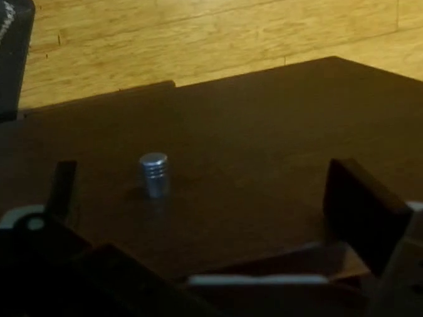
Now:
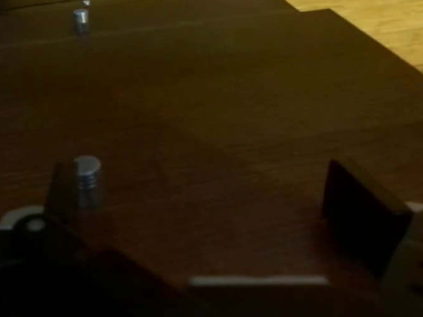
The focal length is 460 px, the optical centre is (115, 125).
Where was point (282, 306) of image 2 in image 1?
on the gripper
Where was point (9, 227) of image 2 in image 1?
on the gripper
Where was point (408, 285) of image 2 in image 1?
on the gripper
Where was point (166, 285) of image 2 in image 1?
on the gripper
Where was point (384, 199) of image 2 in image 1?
on the gripper
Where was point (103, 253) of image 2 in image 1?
on the gripper
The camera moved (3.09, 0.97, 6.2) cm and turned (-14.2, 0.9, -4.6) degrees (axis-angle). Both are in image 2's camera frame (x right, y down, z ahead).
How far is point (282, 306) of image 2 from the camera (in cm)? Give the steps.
Same point in image 1: it moves with the camera, so can't triangulate
Depth ≈ 8.9 cm
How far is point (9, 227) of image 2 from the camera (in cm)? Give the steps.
Same point in image 1: it moves with the camera, so can't triangulate
Depth ≈ 12.2 cm
